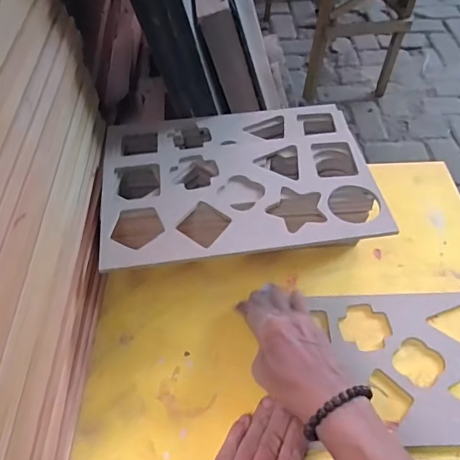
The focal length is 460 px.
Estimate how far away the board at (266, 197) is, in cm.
52.9
